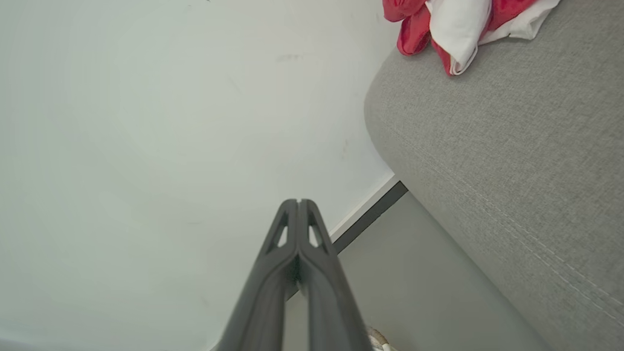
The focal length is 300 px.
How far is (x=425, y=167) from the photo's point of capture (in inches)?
11.99

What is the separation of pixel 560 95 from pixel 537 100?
14mm

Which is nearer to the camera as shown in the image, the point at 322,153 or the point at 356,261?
the point at 322,153

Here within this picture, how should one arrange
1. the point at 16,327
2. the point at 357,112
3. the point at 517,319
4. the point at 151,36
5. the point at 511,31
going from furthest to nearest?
1. the point at 16,327
2. the point at 357,112
3. the point at 151,36
4. the point at 517,319
5. the point at 511,31

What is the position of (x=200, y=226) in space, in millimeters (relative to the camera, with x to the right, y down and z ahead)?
(-270, 122, 688)

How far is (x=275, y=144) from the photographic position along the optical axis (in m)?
0.632

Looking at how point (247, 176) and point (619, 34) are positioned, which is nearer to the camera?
point (619, 34)

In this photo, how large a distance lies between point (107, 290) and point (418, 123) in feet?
2.782

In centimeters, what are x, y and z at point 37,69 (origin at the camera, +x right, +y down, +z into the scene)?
(-48.8, -19.0, 49.1)

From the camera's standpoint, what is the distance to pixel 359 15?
1.799 feet

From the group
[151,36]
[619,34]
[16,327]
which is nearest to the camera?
[619,34]

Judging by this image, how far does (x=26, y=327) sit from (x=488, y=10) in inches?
47.65

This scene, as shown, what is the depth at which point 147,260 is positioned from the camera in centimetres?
70.6

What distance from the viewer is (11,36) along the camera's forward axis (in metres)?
0.463

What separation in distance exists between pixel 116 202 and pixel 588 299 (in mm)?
753

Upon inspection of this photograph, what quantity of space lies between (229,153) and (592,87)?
564 millimetres

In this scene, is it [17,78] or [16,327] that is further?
[16,327]

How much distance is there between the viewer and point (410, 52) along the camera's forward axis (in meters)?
0.360

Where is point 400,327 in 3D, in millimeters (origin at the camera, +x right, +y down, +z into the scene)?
(173, 299, 564)

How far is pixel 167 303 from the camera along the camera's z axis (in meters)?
0.779

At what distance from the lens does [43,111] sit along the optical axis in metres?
0.523

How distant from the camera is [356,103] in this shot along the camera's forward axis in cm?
62.3

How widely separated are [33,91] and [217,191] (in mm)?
381
